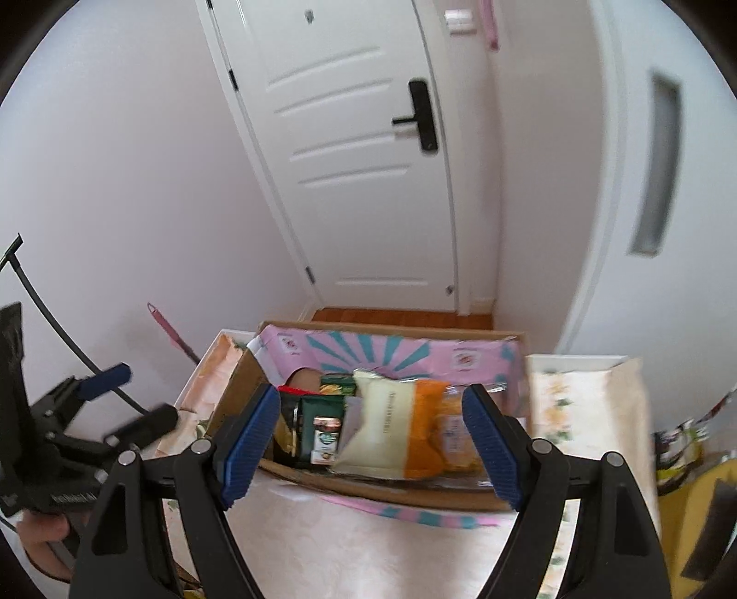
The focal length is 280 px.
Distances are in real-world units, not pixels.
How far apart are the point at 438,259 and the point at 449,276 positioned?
4.36 inches

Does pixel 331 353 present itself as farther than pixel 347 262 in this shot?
No

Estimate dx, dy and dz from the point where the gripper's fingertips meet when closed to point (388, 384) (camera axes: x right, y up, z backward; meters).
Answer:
(0.018, -0.033, -0.146)

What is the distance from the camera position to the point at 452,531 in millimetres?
220

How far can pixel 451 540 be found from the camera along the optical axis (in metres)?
0.213

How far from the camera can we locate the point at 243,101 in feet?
2.739

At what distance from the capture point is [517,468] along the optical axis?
0.064 m

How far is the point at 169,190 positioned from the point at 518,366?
1059 millimetres

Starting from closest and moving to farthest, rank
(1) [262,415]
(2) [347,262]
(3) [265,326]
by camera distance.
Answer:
(1) [262,415] → (3) [265,326] → (2) [347,262]

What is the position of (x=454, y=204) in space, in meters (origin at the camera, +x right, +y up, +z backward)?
(0.332, 0.427, -1.004)

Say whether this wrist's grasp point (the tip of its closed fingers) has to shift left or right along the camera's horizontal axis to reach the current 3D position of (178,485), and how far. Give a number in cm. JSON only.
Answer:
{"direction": "left", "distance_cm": 5.3}

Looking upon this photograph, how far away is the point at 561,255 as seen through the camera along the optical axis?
0.310 meters

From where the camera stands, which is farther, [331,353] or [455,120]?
[455,120]

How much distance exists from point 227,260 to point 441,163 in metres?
0.901

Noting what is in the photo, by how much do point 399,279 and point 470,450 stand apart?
1.160 m

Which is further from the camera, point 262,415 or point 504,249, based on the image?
point 504,249

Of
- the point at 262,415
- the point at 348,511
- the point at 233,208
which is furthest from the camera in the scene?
the point at 233,208

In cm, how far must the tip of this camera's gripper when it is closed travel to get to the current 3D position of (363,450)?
13.6

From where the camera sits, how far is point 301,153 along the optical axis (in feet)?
3.266

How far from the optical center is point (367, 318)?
1.543m

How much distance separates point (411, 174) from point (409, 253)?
0.373 metres

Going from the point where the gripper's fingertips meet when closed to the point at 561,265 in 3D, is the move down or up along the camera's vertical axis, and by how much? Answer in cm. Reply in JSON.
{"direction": "up", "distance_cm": 10.3}

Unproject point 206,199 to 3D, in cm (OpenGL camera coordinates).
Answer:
(-61.5, 43.6, -87.3)

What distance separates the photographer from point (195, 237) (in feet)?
2.820

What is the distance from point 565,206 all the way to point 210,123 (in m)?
1.185

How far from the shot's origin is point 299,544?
9.27 inches

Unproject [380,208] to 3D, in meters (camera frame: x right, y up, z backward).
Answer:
(0.047, 0.439, -1.104)
